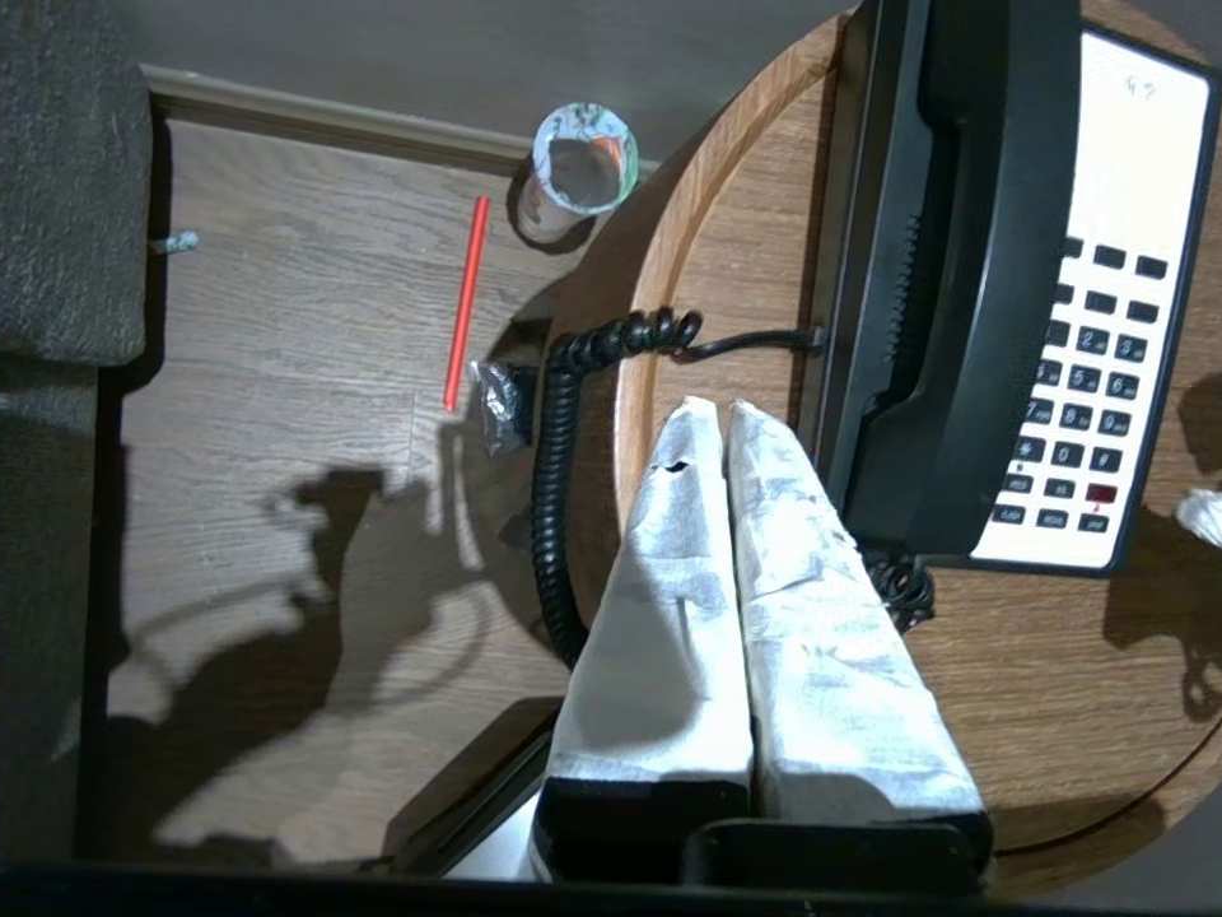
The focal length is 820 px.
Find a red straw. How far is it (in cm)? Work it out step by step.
Position in the image: (480, 208)
Edge pixels: (448, 409), (484, 196)
Size in the image = √((484 - 448)² + (409 - 196)²) = 216 px
Physical size ≈ 23.9 cm
Distance = focal length · physical size / size in the image = 820 · 23.9 / 216 = 90.7 cm
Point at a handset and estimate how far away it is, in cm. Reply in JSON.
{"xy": [1001, 46], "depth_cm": 25.8}
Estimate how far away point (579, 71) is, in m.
0.679
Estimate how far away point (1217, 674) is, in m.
0.408
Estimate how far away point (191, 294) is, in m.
0.808
